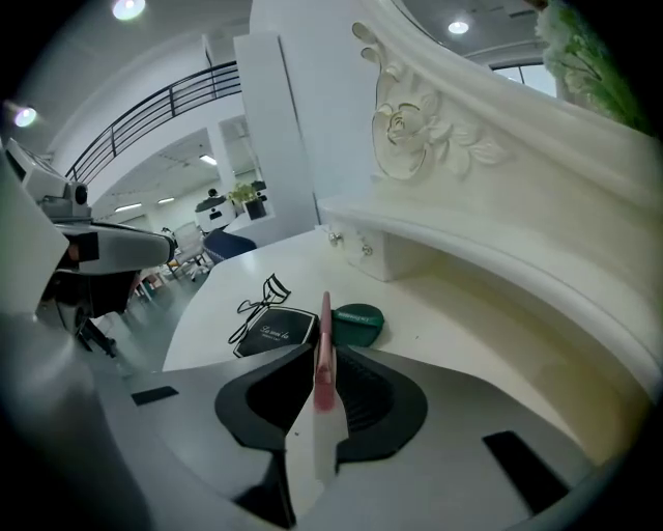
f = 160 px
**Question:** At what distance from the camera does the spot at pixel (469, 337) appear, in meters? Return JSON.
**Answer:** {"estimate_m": 0.104}

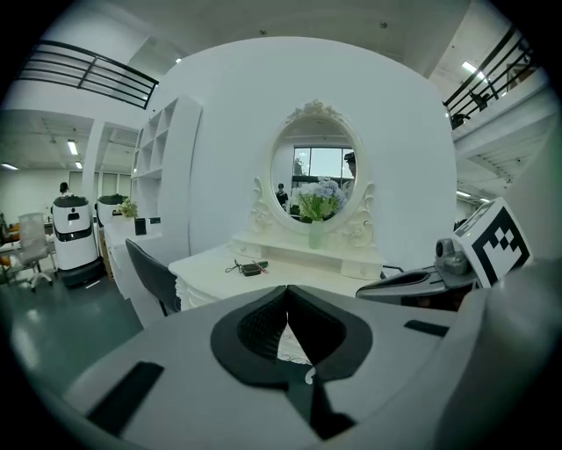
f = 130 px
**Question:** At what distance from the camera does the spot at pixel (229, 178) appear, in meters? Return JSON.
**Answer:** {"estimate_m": 0.845}

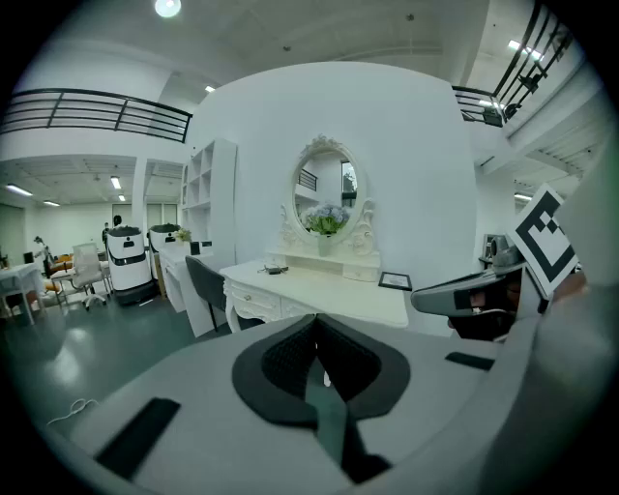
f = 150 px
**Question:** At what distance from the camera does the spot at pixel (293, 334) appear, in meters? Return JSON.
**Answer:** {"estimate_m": 0.077}

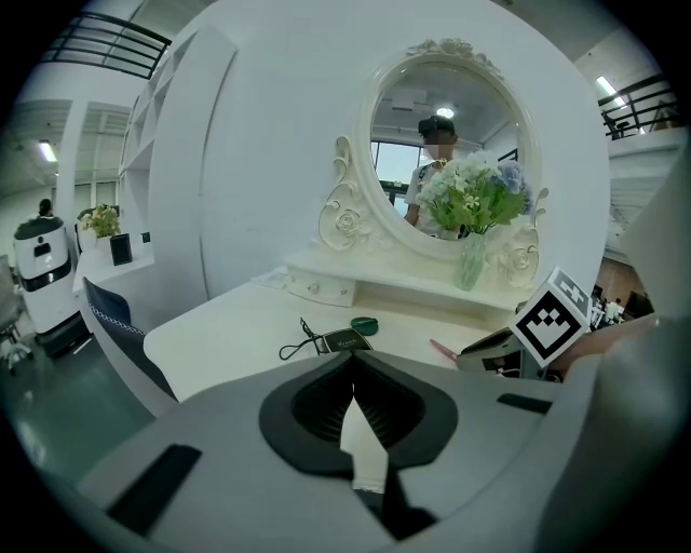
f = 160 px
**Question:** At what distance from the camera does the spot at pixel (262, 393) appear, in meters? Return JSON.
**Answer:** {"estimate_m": 0.057}

